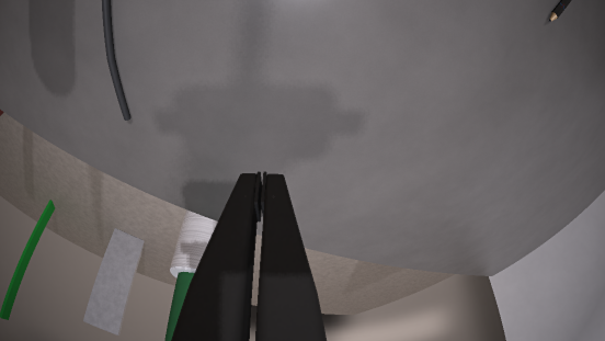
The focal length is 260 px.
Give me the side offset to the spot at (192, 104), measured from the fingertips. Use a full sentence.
I need to move sideways to line up with the spot at (192, 104), and the move is 5.7 cm to the left.
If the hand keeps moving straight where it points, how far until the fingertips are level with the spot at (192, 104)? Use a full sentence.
The forward distance from the fingertips along the tool axis to the spot at (192, 104) is 7.5 cm.
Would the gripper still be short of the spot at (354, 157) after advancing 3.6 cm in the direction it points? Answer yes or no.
yes
